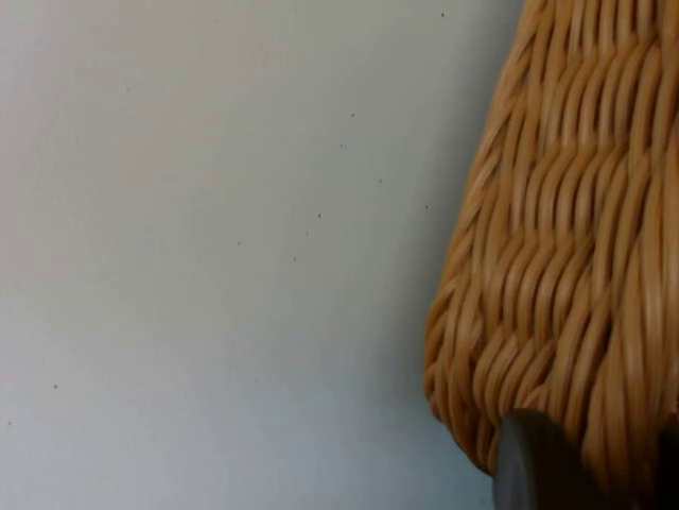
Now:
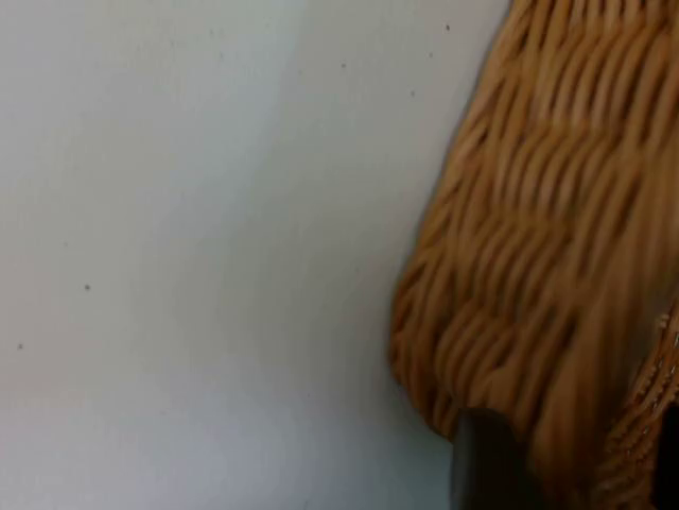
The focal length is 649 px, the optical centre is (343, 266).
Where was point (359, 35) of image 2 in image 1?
[245, 224]
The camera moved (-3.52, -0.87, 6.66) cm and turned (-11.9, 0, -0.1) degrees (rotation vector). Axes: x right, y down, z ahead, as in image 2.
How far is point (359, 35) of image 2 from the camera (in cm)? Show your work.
Match in image 1: (245, 224)
Lens distortion: small
Corrected for the turn = (245, 224) rotated by (11.9, 0, 0.1) degrees = (242, 85)
Shift in x = 242 - 359 = -117 px
Pixels from centre = 242 - 343 = -101 px
Depth = (focal length * move right - pixels from centre * move ahead) / shift = (649 * (-3.52) - (-101) * 6.66) / (-117) = (-2284.48 - (-672.66)) / (-117) = -1611.82 / (-117) = 13.8 cm
